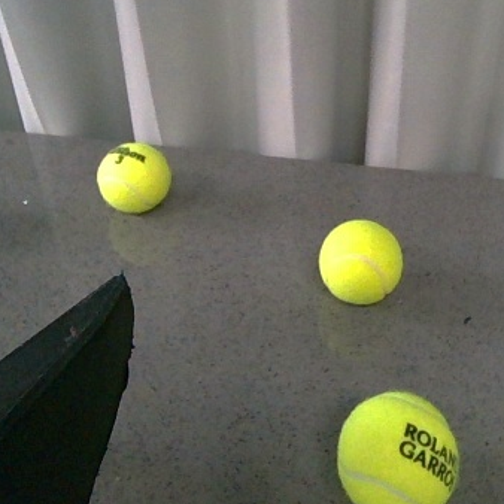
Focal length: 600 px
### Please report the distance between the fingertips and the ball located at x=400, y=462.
It's 9.4 inches.

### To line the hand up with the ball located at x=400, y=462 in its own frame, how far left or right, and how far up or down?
The gripper should go 1.2 inches right and 8.3 inches down.

